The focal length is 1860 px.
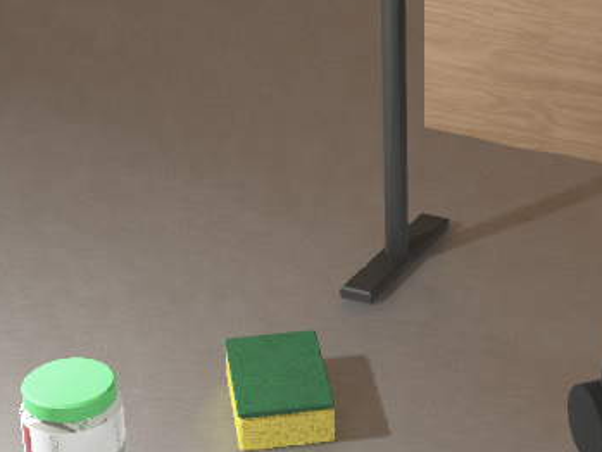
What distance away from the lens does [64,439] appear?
127.8cm

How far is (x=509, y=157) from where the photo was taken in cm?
187.4

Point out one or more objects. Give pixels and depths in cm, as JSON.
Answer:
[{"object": "sponge", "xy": [280, 390], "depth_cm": 143.2}]

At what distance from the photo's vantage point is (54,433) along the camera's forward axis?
127.7cm

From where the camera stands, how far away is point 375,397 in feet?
4.869

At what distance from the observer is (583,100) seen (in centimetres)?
149.7

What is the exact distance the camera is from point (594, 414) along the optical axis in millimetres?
1207

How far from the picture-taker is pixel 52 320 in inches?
63.64

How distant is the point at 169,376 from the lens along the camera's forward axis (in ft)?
5.005
